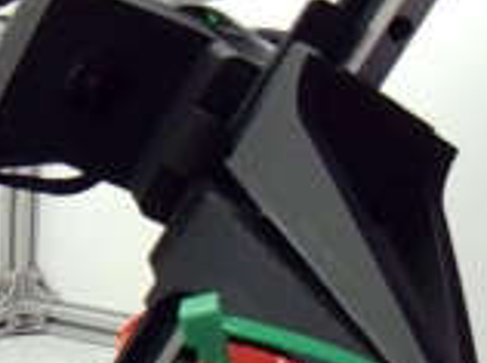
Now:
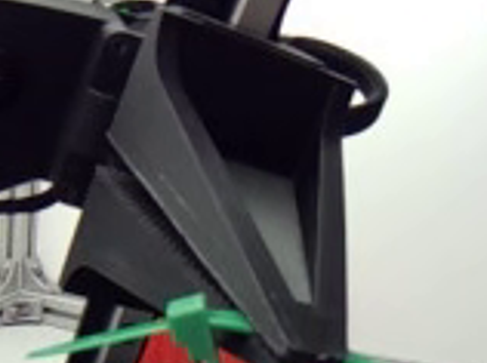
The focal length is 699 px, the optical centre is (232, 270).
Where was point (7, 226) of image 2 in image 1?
[9, 237]
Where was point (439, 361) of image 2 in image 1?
hidden
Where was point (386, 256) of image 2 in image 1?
hidden
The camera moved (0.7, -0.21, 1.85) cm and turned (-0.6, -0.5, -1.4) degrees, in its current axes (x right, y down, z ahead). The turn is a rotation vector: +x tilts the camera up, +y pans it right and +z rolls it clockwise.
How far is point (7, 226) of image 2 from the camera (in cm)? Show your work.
Match in image 1: (9, 237)
Lens distortion: too large to triangulate
Estimated depth ≈ 91.6 cm
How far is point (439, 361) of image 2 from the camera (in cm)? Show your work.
Match in image 1: hidden, so can't triangulate
Estimated depth ≈ 81.9 cm
